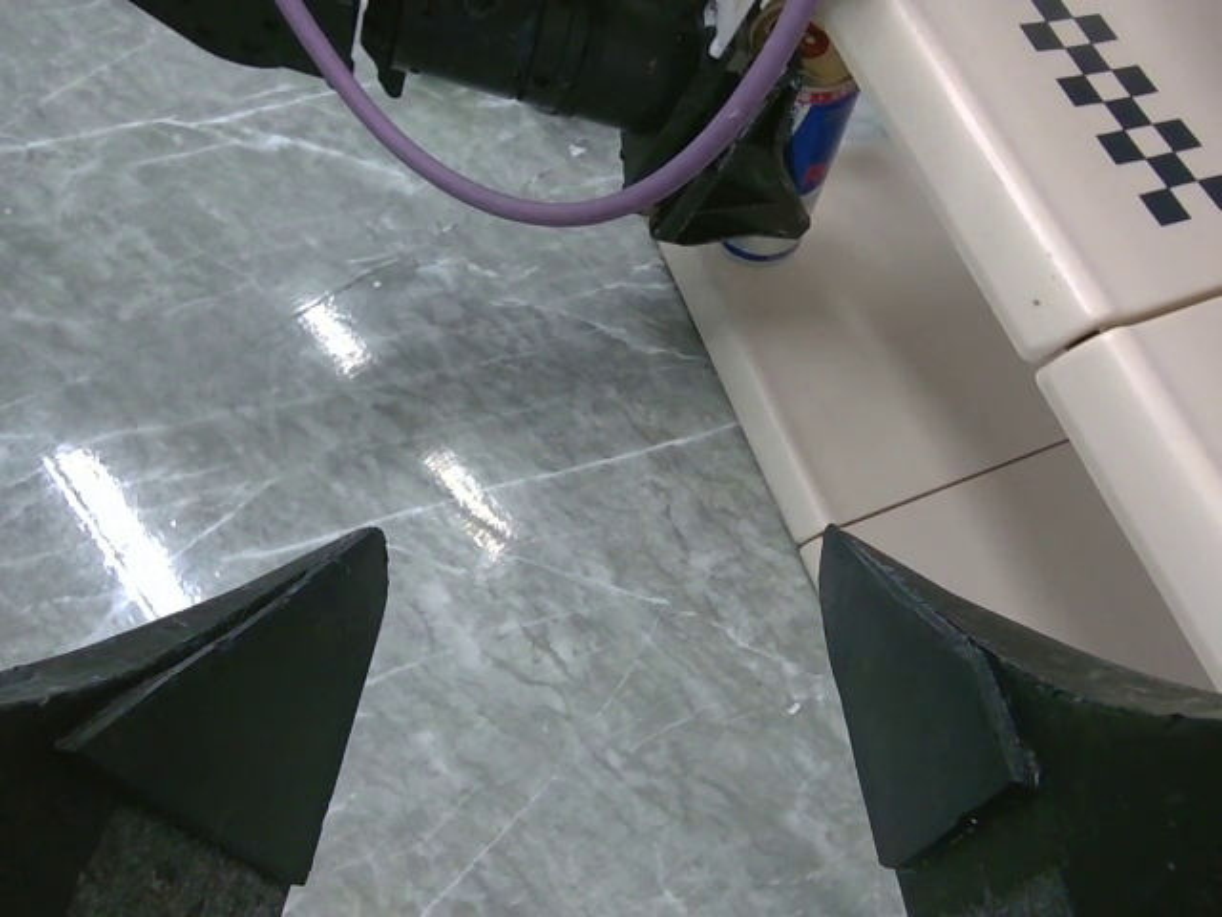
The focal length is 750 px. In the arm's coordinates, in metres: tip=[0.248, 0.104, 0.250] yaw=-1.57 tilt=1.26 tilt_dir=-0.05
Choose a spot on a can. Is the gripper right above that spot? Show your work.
Can: at (829, 94)
Going straight down, the gripper lands at: (551, 671)
Gap right in the image ≈ 0.102 m
Gap up in the image ≈ 0.220 m
Image right, in the arm's axes = (cos(yaw), sin(yaw)) = (cos(-1.57), sin(-1.57)) = (0.001, -1.000)
Image up, in the arm's axes = (-sin(yaw), cos(yaw)) = (1.000, 0.001)
Move = gap right × image right + gap up × image up = 0.102 × (0.001, -1.000) + 0.220 × (1.000, 0.001) = (0.220, -0.102) m
New position = tip + move = (0.248, 0.104) + (0.220, -0.102) = (0.468, 0.002) m
Distance to move = √(0.220² + (-0.102)²) = 0.242 m
Lined up (within 0.02 m)? 0.242 ≥ 0.02, so no
